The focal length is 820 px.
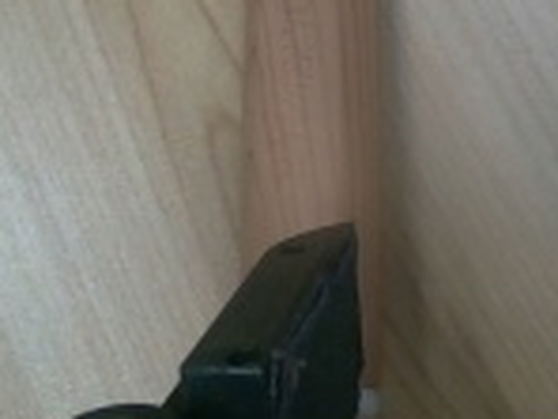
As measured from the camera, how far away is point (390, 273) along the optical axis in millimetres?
147

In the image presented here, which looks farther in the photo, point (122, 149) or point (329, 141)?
point (122, 149)

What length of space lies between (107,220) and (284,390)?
8.5 centimetres

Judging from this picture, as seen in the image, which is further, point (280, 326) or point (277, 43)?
point (277, 43)

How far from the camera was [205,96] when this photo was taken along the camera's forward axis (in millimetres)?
157

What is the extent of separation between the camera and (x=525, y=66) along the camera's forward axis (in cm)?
15.4

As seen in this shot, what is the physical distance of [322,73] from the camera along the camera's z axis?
5.21 inches

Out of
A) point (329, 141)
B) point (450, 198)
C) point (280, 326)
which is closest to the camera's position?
point (280, 326)

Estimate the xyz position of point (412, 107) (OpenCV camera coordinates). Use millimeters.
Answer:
(25, -19, 153)

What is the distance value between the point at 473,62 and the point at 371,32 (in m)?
0.03

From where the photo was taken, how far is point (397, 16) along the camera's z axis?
0.518 ft

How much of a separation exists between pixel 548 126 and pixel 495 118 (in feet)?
0.03

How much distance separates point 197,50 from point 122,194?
0.03 metres

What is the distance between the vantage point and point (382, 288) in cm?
14.3

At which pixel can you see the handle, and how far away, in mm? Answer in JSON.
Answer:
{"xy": [307, 66], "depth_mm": 133}

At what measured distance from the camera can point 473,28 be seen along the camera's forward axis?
0.513 feet

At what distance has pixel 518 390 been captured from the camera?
0.14 metres

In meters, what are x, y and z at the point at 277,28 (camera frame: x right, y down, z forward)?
(0.000, -0.029, 0.137)
